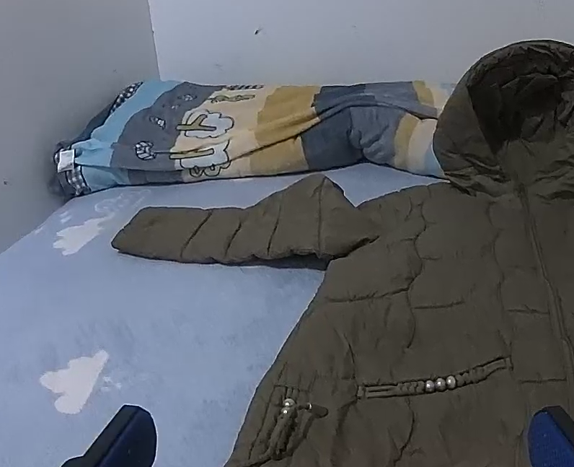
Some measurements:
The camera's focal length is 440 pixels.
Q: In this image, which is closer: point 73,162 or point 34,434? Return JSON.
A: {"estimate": "point 34,434"}
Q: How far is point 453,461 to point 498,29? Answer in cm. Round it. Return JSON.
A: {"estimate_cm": 112}
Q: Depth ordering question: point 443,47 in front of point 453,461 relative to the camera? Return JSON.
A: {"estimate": false}
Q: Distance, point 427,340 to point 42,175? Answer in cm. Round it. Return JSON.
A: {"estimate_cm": 93}
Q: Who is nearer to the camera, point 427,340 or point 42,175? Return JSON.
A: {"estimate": "point 427,340"}
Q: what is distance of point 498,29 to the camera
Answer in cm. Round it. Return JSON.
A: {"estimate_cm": 101}
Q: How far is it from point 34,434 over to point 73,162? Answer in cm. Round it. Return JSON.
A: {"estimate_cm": 69}
